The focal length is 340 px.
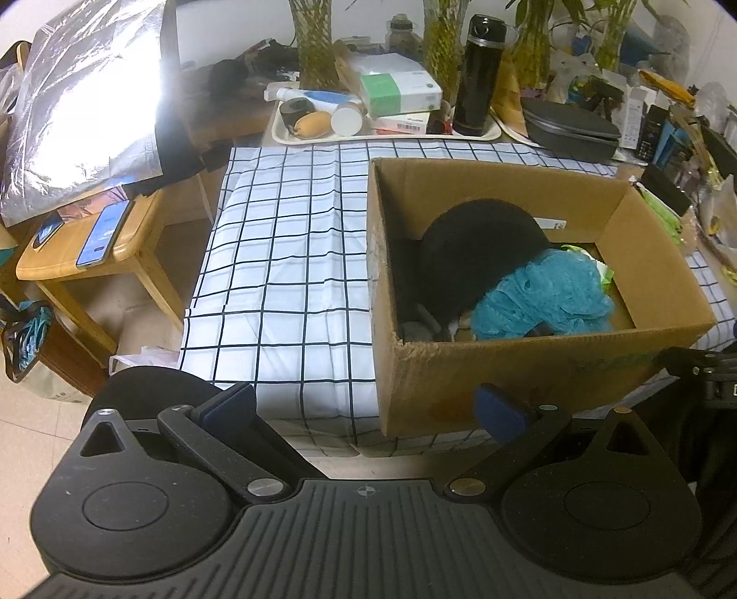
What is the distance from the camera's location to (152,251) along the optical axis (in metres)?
0.542

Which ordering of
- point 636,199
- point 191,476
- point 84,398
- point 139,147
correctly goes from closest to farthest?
point 191,476
point 636,199
point 139,147
point 84,398

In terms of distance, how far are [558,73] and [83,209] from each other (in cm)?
113.0

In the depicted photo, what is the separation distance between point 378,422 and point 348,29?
3.834 feet

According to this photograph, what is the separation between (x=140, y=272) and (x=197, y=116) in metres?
0.558

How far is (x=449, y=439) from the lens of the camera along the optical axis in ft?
1.311

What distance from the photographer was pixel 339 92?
59.7cm

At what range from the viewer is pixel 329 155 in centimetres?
52.4

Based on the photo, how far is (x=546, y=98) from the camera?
26.87 inches

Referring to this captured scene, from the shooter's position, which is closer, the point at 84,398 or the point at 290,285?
the point at 290,285

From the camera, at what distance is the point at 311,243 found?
0.416 metres

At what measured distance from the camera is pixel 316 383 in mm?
315

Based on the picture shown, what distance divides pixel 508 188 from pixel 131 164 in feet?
1.972

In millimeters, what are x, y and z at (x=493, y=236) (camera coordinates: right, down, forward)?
(102, -56, 256)

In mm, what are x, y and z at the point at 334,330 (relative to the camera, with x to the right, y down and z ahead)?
(-32, 24, 345)

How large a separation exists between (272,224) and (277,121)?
0.916ft

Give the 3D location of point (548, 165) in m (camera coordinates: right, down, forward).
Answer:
(0.336, -0.260, 0.525)

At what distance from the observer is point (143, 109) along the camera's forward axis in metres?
0.432

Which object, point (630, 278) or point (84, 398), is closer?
point (630, 278)

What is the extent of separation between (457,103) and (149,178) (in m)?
0.586

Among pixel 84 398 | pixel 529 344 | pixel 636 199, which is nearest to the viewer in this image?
pixel 529 344

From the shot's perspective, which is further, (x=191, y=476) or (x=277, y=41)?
(x=277, y=41)

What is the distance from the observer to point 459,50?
1.745 ft
